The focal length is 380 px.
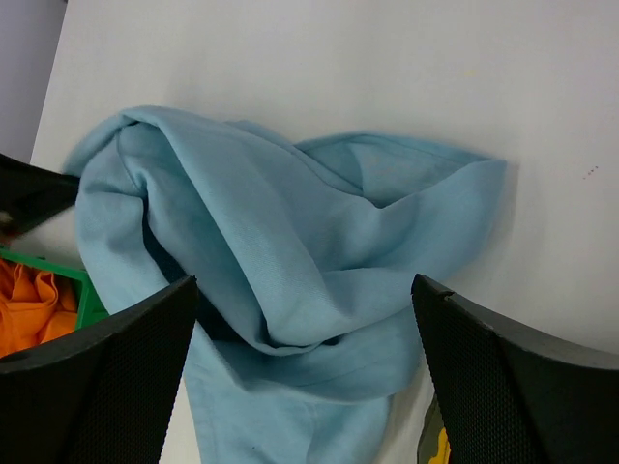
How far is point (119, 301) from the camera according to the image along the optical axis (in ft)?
0.90

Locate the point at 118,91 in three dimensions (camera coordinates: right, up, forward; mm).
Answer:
(-293, 219, 580)

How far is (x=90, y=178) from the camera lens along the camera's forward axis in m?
0.29

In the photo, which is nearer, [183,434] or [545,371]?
[545,371]

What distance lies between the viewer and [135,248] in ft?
0.89

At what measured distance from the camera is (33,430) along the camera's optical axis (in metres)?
0.06

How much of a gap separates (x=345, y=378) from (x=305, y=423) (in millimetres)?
102

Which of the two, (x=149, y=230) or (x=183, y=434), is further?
(x=183, y=434)

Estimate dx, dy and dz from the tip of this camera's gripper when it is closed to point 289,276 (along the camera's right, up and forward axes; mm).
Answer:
(-11, -10, 113)

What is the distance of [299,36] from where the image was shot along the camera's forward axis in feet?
1.48

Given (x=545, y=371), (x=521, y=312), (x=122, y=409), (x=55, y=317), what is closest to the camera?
(x=545, y=371)

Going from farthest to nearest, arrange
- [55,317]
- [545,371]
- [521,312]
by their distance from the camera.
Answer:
1. [55,317]
2. [521,312]
3. [545,371]

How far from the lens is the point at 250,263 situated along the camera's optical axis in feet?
0.87

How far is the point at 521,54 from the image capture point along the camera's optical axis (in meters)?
0.34

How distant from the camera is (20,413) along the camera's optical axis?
0.192 ft

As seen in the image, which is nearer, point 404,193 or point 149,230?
point 149,230

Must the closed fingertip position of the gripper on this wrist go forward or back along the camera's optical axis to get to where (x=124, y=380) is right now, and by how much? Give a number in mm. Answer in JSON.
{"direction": "back", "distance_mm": 58}

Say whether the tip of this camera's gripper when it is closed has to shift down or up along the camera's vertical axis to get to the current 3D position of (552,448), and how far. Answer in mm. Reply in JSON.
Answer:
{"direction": "down", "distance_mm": 18}

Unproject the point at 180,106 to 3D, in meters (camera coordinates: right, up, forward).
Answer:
(-0.175, 0.173, 0.516)

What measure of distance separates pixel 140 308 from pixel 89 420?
3.7cm

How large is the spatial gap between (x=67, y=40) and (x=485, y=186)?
738mm

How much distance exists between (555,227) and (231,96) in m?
0.39

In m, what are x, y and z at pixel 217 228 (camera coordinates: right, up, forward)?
(-0.070, 0.003, 0.291)

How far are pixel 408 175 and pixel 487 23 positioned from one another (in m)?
0.17

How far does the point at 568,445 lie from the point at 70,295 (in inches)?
23.72

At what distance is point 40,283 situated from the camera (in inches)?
19.79

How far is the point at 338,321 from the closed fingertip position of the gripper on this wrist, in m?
0.12
